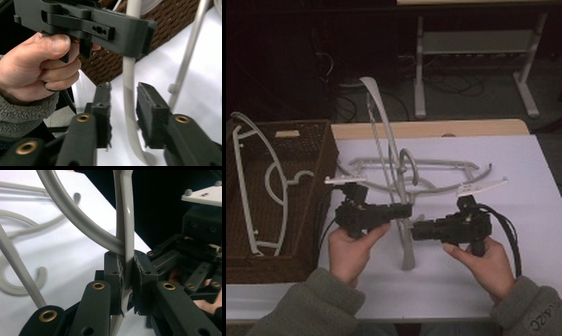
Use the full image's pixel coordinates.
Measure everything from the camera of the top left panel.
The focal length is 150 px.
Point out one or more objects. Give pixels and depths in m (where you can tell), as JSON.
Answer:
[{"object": "woven basket wall", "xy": [166, 31], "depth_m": 0.327}, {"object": "bar", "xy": [128, 90]}]

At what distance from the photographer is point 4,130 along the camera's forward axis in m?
0.20

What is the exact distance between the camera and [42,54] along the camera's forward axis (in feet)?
0.46

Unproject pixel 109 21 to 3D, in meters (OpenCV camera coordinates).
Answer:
(-0.001, -0.040, 0.096)

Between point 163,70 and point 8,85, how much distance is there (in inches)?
9.79

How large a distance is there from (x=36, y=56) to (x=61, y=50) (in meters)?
0.03

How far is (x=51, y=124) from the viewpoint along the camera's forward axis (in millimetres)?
1562

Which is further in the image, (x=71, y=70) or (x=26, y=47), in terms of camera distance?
(x=71, y=70)

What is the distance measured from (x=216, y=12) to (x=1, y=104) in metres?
0.41

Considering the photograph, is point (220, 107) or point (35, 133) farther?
point (35, 133)

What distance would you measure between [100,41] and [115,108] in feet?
0.67

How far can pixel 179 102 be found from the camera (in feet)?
0.73

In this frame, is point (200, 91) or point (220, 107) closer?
point (220, 107)

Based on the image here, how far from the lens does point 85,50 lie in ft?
0.57

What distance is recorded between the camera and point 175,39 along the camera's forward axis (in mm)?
328

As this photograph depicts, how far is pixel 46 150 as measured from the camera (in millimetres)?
57

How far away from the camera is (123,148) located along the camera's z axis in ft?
0.74

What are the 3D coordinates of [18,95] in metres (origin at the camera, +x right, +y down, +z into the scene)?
(-0.117, 0.015, 0.188)
